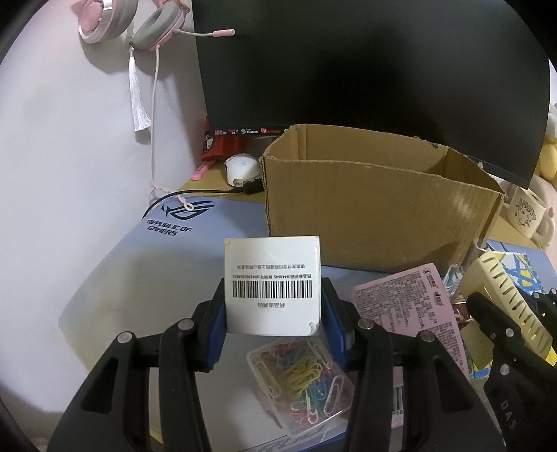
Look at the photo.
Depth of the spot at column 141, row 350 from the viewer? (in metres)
0.061 m.
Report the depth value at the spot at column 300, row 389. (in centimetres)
10.3 cm.
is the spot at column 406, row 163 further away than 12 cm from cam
Yes.
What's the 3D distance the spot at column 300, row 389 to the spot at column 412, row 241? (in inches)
5.4 in.
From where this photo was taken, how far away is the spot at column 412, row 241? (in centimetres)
14.7 cm.
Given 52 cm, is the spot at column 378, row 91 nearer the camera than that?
Yes.
